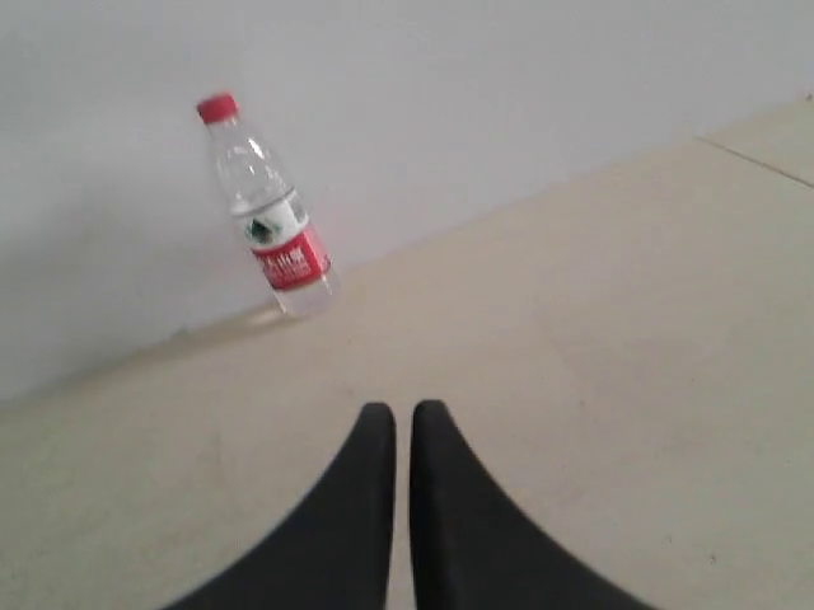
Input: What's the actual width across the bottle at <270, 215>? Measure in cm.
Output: roughly 6.1 cm
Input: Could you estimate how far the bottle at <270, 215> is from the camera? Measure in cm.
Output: About 56.7 cm from the camera.
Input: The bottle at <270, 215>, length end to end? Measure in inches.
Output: I make the bottle at <270, 215> about 8.7 in.
